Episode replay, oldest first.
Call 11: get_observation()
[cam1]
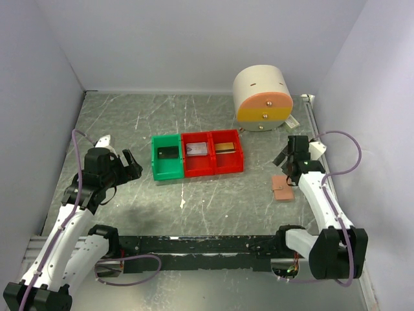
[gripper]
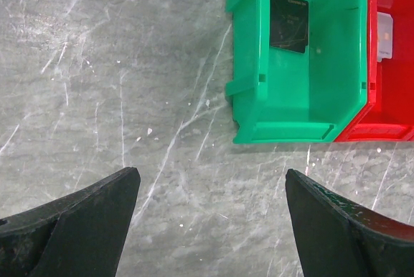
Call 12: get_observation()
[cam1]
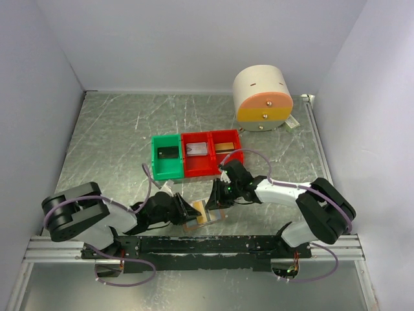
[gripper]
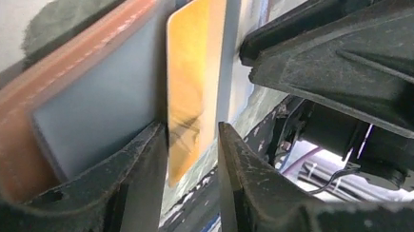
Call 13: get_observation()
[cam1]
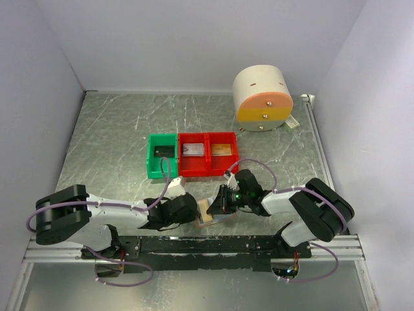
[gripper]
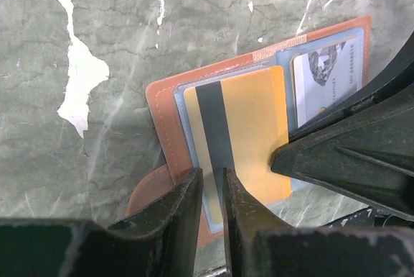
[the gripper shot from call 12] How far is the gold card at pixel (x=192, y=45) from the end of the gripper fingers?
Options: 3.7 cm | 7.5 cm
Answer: 3.7 cm
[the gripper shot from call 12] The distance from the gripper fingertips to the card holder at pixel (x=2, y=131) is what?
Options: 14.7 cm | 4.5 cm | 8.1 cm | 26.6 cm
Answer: 8.1 cm
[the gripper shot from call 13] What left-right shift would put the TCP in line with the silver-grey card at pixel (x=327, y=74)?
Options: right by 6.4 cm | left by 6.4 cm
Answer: right by 6.4 cm
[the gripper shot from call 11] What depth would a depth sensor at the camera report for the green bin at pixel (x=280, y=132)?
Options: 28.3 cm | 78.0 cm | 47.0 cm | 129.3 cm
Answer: 28.3 cm
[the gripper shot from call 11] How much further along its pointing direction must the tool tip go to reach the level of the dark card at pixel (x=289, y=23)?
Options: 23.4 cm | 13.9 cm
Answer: 23.4 cm
